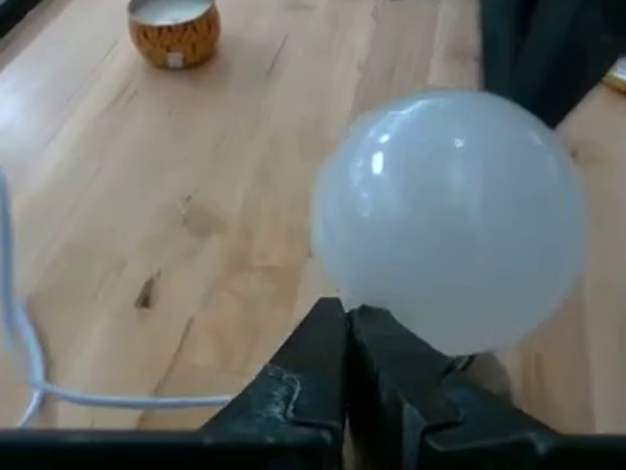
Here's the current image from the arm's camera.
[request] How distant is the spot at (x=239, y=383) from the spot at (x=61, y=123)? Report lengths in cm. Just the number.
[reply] 21.4
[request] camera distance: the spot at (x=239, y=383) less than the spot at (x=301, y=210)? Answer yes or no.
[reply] Yes
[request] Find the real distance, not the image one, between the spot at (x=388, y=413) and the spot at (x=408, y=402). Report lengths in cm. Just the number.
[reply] 0.9
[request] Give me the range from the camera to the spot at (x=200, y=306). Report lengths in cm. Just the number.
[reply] 25.3
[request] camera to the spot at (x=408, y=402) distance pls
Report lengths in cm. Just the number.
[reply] 6.5
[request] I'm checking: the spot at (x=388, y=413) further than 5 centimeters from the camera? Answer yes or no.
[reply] Yes
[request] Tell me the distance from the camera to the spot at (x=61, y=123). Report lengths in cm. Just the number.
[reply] 33.7
